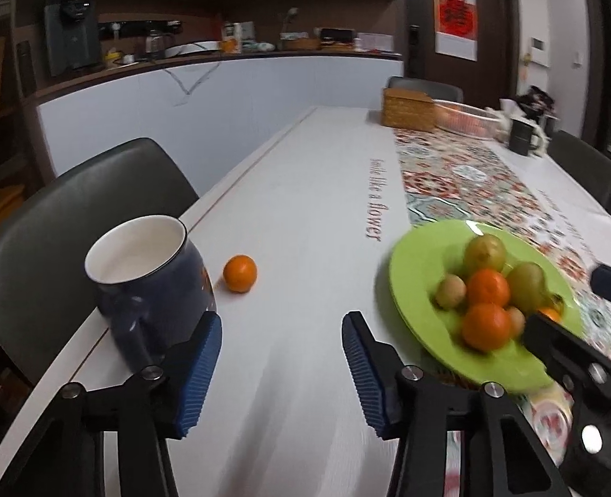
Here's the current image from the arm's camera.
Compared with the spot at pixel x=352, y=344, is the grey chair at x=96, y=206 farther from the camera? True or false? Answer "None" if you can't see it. true
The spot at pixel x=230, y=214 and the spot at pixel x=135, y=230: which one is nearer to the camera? the spot at pixel x=135, y=230
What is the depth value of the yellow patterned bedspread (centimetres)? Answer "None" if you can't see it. None
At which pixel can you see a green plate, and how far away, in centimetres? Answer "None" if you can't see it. x=427, y=249, 28.2 centimeters
